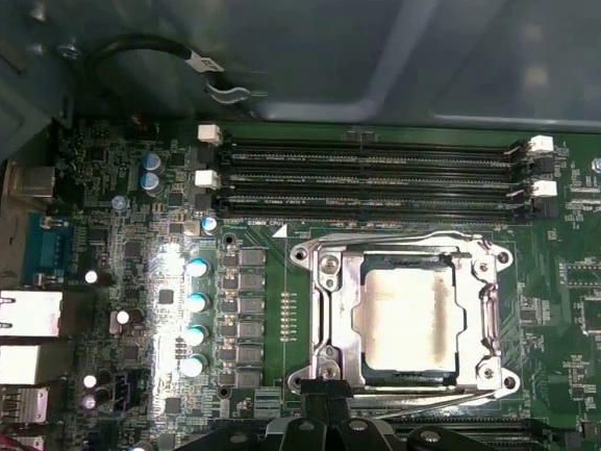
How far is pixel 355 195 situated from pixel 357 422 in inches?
4.12

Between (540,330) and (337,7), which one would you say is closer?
(337,7)

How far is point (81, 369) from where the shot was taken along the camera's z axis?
0.577 ft

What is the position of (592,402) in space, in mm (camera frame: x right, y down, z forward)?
(134, 81, 183)

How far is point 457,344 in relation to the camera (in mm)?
179

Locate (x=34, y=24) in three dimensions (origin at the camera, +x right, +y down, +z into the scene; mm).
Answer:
(-82, -62, 128)

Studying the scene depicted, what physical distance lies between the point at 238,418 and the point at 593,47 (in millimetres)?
196

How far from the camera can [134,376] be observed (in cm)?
17.5

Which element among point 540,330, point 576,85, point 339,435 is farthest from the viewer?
point 540,330

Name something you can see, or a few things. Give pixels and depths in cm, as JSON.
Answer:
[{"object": "cpu", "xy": [408, 318], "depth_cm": 17.8}]

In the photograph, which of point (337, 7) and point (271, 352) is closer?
point (337, 7)

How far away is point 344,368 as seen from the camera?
175 mm

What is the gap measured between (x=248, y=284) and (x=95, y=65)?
0.101 m

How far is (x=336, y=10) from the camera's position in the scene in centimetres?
13.1

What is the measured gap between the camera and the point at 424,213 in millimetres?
194

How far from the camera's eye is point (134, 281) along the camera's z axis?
0.184 meters

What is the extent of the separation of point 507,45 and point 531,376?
14.2cm

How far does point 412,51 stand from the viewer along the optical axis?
5.83 inches
